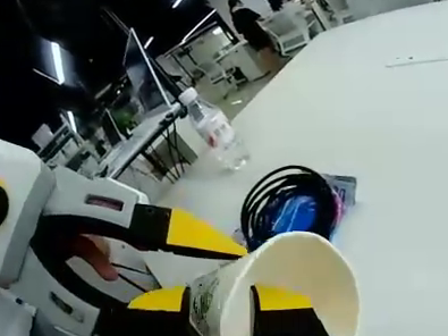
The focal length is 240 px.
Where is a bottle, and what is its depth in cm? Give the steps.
Position in the image: (210, 123)
Opposite edges: (187, 88), (240, 167)
Apparent size = √((240 - 187)² + (167 - 88)²) = 95 px
Real size ≈ 17.7 cm
Depth = focal length · real size / apparent size = 240 · 17.7 / 95 = 44.7 cm
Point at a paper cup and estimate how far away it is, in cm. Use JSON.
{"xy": [331, 294], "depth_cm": 10.4}
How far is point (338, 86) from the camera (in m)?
0.442
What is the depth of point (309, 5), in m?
2.532
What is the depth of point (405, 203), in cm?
18.0
